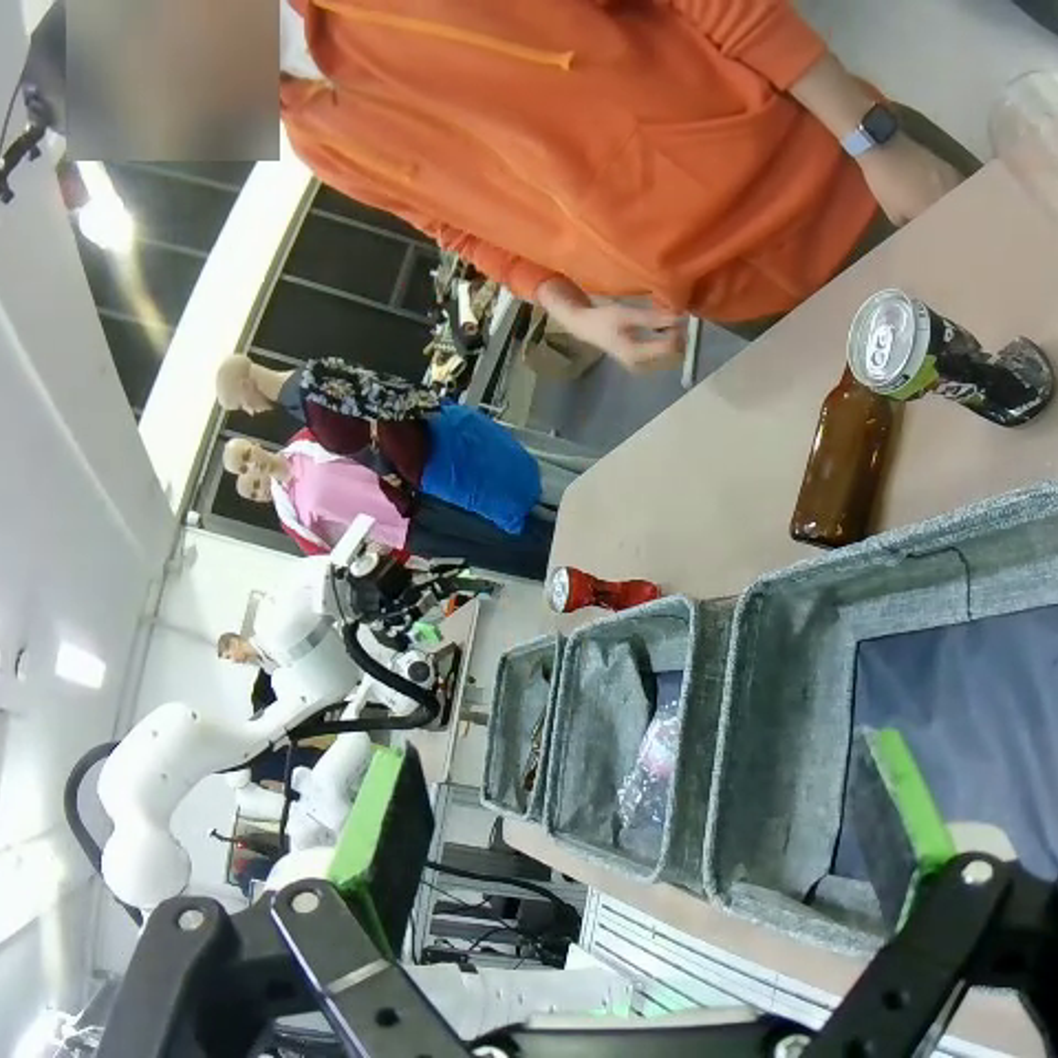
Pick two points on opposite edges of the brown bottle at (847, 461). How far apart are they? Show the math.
Real span ≈ 5.8 cm
Edges: (809, 451), (884, 471)
Apparent span = √((884 − 809)² + (471 − 451)²) = 78 px
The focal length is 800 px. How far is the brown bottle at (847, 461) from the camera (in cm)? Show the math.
Distance from the camera = focal length × real span ÷ apparent span = 800 × 5.8 ÷ 78 = 59.5 cm
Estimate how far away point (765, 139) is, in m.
0.691
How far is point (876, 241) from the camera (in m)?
0.801
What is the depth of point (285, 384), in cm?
223.8
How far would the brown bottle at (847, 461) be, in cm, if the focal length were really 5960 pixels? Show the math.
Distance from the camera = focal length × real span ÷ apparent span = 5960 × 5.8 ÷ 78 = 443.2 cm
